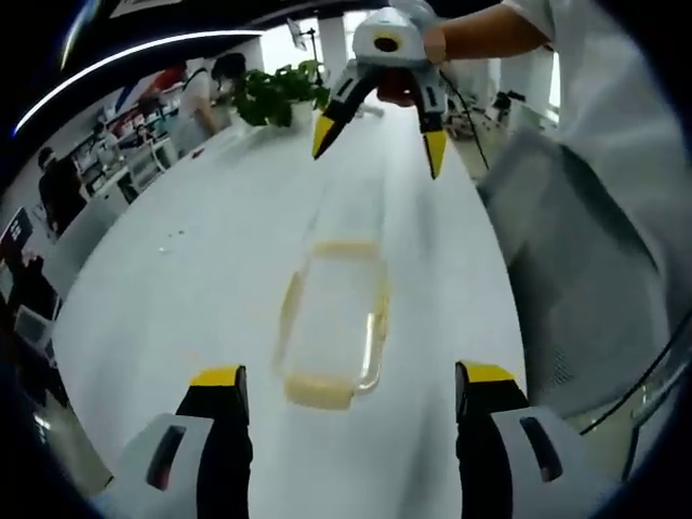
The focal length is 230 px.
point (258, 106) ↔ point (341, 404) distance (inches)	32.7
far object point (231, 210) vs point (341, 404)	point (231, 210)
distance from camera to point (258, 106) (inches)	23.6
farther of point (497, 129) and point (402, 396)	point (497, 129)
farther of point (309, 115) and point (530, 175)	point (309, 115)
